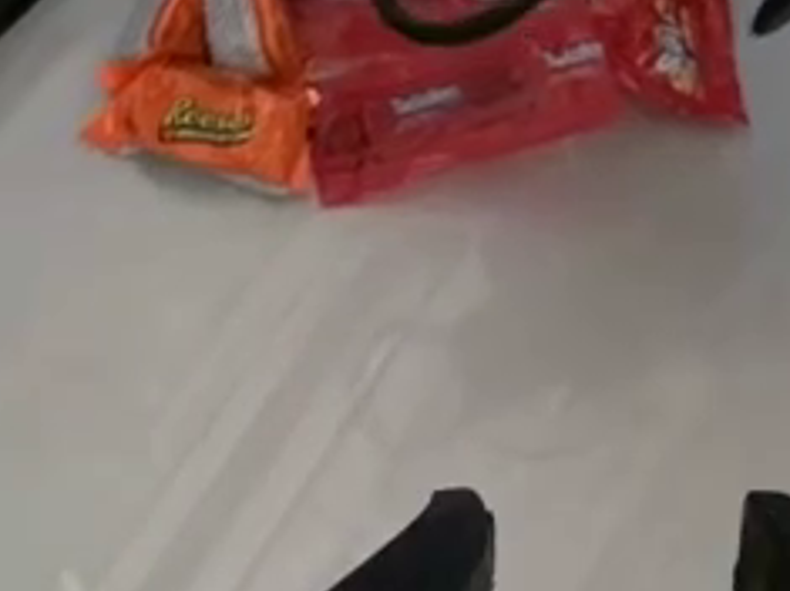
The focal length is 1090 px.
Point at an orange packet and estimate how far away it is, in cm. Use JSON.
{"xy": [206, 119], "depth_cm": 37.5}
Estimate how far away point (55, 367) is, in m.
0.351
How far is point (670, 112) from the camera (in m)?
0.420
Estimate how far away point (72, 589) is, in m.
0.326
